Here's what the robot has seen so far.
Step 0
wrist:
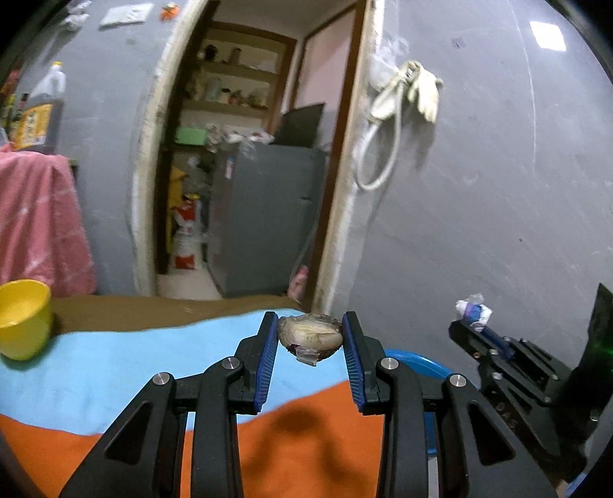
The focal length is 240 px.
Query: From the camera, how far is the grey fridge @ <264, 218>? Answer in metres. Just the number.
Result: 1.134
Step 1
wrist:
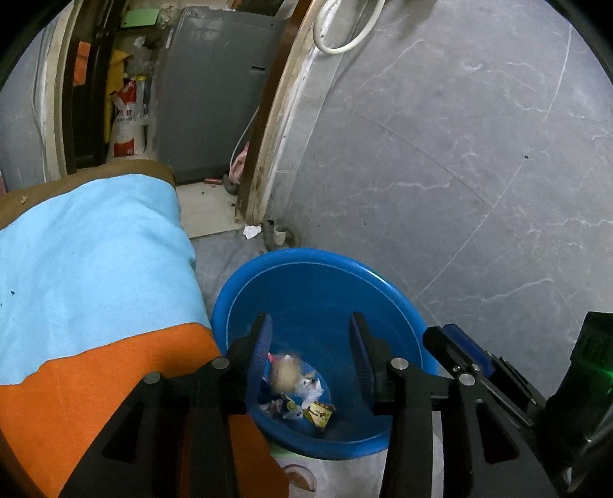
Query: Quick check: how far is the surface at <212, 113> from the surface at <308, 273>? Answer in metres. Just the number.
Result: 0.892
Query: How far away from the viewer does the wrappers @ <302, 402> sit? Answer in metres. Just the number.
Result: 0.395
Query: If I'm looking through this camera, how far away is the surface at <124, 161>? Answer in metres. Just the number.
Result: 0.162
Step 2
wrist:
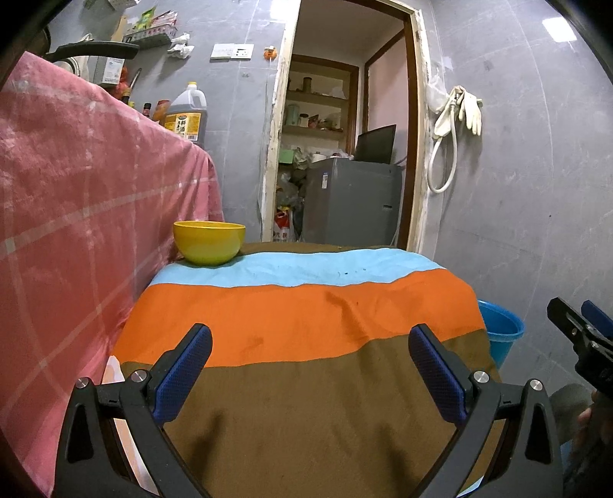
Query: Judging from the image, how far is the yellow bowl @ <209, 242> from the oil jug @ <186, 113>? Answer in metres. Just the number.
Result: 0.483
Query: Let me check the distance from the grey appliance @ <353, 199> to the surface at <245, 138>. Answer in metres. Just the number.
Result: 0.742
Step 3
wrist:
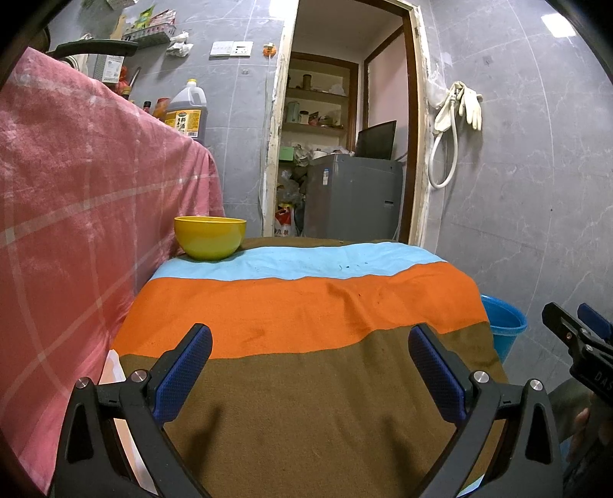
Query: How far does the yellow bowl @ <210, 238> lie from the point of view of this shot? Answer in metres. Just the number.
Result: 0.353
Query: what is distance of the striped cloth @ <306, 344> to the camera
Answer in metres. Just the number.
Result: 0.193
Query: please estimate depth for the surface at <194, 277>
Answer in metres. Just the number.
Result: 0.294
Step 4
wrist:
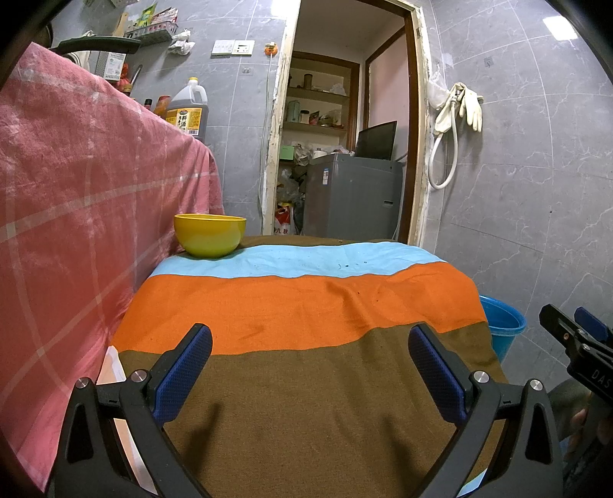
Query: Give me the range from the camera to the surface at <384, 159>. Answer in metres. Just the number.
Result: 1.379
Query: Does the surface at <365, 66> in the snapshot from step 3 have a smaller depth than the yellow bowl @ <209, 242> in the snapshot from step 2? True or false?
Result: false
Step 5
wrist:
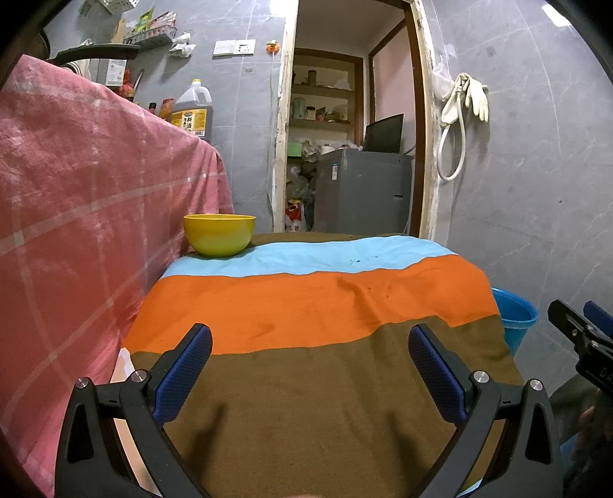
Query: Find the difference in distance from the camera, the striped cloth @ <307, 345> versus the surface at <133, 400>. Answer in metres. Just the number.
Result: 0.140
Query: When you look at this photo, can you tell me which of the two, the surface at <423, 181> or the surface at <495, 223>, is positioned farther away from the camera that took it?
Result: surface at <423, 181>
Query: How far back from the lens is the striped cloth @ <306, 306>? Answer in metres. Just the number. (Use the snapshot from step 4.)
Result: 0.245
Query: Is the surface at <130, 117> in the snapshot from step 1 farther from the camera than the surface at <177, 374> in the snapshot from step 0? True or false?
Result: true
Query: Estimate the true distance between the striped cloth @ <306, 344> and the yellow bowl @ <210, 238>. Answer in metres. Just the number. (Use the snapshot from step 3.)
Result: 0.247
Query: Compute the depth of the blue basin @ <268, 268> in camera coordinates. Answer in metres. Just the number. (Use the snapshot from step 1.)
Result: 0.291
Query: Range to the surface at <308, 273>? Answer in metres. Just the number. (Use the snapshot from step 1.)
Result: 0.337
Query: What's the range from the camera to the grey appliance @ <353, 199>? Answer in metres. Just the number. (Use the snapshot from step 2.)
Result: 1.318
